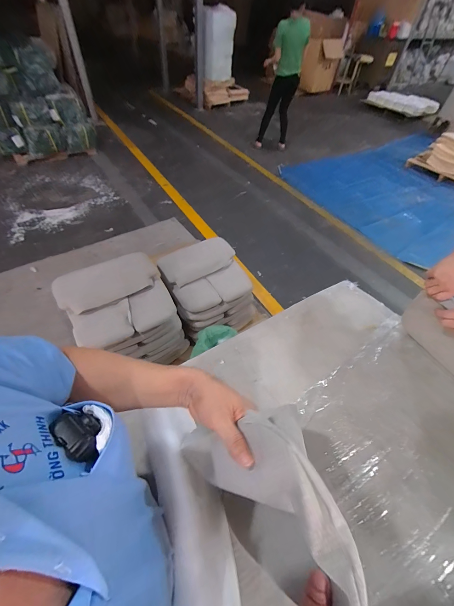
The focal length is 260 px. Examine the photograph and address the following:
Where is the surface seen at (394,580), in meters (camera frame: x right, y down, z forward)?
(0.334, 0.551, 0.518)

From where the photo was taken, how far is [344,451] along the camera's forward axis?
0.659m

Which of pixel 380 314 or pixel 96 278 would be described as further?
pixel 96 278

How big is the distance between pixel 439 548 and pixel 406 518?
0.072 meters

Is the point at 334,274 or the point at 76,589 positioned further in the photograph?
the point at 334,274

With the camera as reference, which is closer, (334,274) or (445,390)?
(445,390)

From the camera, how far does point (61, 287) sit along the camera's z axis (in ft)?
3.678

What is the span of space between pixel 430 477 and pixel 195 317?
106.3cm

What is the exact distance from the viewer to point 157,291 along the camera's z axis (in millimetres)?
1246

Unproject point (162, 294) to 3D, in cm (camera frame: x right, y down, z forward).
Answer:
(-30.4, -3.8, 123.5)

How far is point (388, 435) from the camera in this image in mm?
687

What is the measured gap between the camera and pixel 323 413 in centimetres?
71.3

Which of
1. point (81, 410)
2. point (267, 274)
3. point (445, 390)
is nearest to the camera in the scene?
point (81, 410)

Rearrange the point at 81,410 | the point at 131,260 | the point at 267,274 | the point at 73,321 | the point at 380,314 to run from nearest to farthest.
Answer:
the point at 81,410, the point at 380,314, the point at 73,321, the point at 131,260, the point at 267,274

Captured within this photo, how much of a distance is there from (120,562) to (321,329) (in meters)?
0.800

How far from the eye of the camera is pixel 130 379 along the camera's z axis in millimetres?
390

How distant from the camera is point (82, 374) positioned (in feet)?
1.257

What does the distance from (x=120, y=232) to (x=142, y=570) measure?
8.184 feet

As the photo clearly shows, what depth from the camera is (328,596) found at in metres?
0.263

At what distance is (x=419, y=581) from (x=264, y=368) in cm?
52.4

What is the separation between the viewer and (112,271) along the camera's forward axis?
1.203 m

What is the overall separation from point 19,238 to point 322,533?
2.751 m

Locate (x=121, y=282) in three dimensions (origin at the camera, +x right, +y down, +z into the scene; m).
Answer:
(-0.488, -0.094, 1.199)
